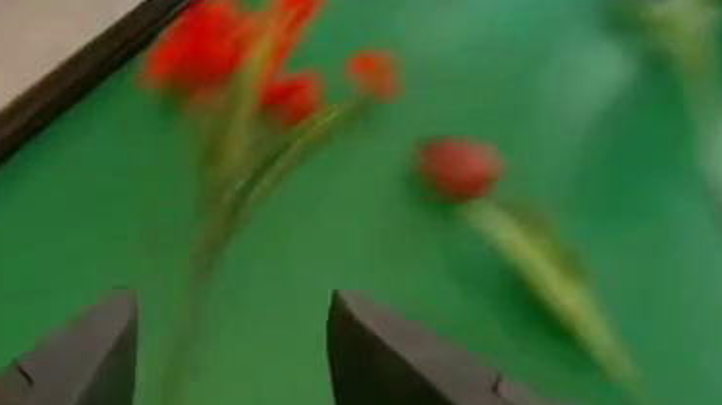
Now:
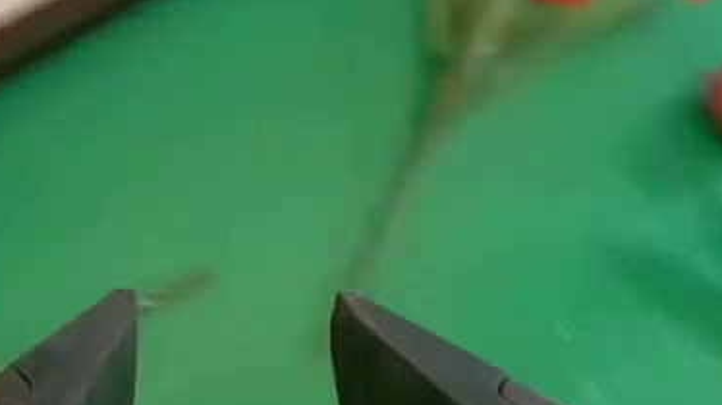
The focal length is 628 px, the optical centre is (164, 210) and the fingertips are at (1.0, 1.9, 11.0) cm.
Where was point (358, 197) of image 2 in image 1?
[166, 317]
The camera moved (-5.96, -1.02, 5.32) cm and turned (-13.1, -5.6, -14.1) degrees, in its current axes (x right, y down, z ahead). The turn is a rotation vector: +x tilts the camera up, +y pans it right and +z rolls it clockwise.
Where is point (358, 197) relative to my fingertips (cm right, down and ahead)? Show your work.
Same point in image 1: (166, 317)
Lens distortion: small
Corrected for the turn = (166, 317) rotated by (13.1, 5.6, 14.1) degrees = (218, 179)
Parallax in x = 218 − 358 = -140 px
Pixels from centre = 218 − 164 = 54 px
Depth = (focal length × move right − pixels from centre × move ahead) ÷ parallax = (628 × (-5.96) − 54 × 5.32) ÷ (-140) = (-3742.88 − 287.28) ÷ (-140) = -4030.16 ÷ (-140) = 28.8 cm
Right of the camera = (x − centre x) × depth ÷ focal length = (358 − 164) × 28.8 ÷ 628 = 8.9 cm
Down from the camera = (y − centre y) × depth ÷ focal length = (197 − 210) × 28.8 ÷ 628 = -0.6 cm
From the fingertips = (right, down, depth) − fingertips = (8.9, -0.6, 28.8) − (1.0, 1.9, 11.0) = (7.9, -2.5, 17.8) cm
Between the fingers? no
